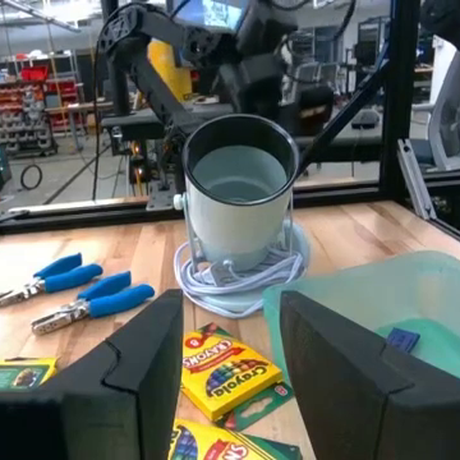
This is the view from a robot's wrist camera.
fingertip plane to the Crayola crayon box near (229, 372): 180 mm
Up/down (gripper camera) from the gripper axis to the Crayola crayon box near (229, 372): Down
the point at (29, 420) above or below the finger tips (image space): Below
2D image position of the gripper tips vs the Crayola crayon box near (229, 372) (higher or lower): Higher
